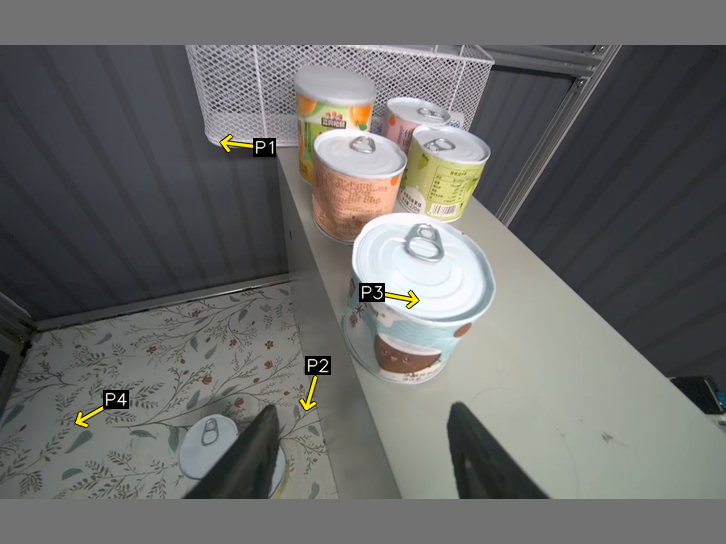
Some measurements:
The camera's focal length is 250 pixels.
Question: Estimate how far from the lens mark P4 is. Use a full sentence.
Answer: Looking through the camera, mark P4 is about 40 cm away.

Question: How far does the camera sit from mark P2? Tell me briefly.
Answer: The scene depth at mark P2 is 46 cm.

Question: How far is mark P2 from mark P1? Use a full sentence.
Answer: The real-world distance between mark P2 and mark P1 is approximately 41 cm.

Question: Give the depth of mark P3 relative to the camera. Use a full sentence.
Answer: The z-distance from the camera to mark P3 is 12 cm.

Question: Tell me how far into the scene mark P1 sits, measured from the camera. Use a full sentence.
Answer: The distance from the camera to mark P1 is 30 cm.

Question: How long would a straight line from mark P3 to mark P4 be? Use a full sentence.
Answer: The distance of mark P3 from mark P4 is about 59 cm.

